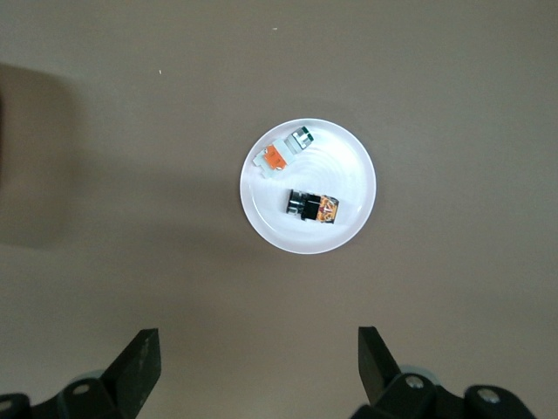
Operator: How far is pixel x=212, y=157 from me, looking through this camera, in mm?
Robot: Around 473 millimetres
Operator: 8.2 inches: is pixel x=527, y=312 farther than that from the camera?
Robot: Yes
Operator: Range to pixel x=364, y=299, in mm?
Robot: Around 493 millimetres
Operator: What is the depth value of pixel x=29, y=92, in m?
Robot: Around 0.471 metres
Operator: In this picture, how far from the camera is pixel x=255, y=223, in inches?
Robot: Around 18.5 inches
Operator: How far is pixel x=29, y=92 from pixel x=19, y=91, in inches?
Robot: Around 0.5 inches
